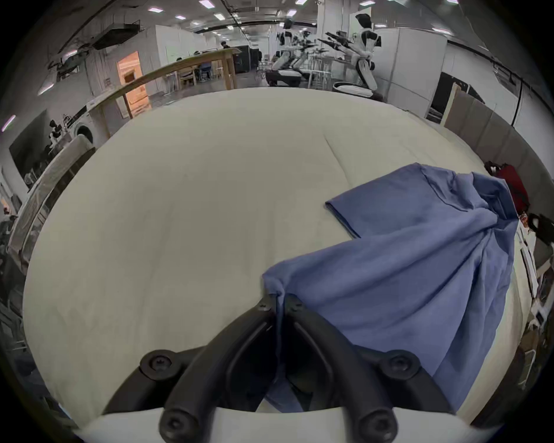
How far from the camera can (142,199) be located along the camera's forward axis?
7.33 inches

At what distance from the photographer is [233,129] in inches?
11.72

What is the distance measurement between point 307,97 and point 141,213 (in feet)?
1.955

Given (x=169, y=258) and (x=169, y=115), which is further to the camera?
(x=169, y=115)

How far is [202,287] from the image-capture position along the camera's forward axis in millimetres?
120

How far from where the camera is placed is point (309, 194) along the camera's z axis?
181 mm

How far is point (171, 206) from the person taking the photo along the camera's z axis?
174 mm

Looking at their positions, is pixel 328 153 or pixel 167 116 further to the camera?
pixel 167 116

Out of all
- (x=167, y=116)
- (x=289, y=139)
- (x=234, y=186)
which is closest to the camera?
(x=234, y=186)

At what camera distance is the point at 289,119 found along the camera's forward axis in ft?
1.063

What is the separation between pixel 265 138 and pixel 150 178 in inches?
8.00

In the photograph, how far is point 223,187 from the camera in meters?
0.189

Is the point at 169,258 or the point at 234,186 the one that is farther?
the point at 234,186

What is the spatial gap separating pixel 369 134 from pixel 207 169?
329 mm

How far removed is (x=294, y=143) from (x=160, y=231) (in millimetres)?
228

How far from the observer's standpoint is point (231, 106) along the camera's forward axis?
41.6 cm

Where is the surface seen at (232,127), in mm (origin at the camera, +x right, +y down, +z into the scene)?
(-92, -193, 303)

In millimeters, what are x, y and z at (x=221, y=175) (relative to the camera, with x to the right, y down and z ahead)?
(-72, -59, 203)

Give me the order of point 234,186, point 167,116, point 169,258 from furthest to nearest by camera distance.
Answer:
point 167,116 → point 234,186 → point 169,258

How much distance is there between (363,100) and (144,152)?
86.8 cm

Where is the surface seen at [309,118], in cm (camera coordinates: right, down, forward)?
(7.5, -23.8, 33.4)

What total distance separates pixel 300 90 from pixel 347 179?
636mm

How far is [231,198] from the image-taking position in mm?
178
